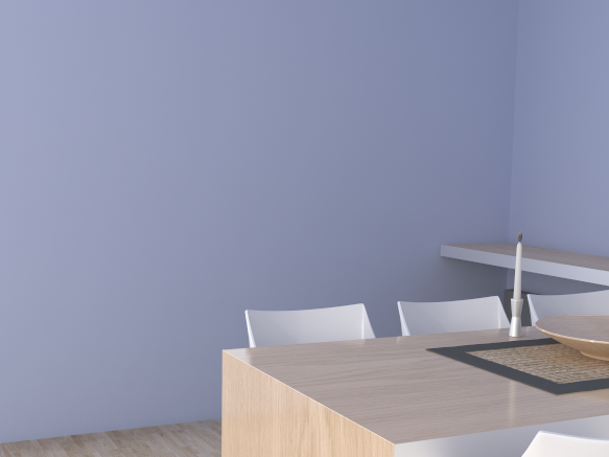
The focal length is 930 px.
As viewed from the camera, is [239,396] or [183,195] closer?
[239,396]

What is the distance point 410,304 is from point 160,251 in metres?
1.53

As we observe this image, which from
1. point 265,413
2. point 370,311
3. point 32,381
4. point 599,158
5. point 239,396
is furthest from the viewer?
point 370,311

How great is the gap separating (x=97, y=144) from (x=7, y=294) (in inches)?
30.3

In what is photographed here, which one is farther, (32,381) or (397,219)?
(397,219)

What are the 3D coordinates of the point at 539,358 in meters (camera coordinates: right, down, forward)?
(0.69, 0.38, 2.66)

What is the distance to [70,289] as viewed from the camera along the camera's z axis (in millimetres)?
4232

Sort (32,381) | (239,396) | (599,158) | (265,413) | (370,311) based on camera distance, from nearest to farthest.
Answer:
(265,413)
(239,396)
(32,381)
(599,158)
(370,311)

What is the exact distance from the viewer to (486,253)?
184 inches

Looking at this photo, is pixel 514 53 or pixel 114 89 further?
pixel 514 53

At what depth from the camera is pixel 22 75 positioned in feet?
13.4

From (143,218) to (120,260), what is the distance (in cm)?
22

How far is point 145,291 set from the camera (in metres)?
4.38

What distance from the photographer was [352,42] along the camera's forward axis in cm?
474

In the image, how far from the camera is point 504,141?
5.18m

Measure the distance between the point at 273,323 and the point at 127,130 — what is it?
1.59 meters

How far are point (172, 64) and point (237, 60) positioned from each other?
320 millimetres

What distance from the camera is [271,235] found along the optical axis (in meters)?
4.63

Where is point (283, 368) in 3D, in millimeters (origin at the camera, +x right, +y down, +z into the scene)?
(-56, 378, 2492)

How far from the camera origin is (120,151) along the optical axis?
4284 mm

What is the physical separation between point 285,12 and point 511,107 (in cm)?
144

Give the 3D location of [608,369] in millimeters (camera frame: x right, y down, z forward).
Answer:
(844, 391, 2522)

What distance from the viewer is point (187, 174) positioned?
4.42 meters
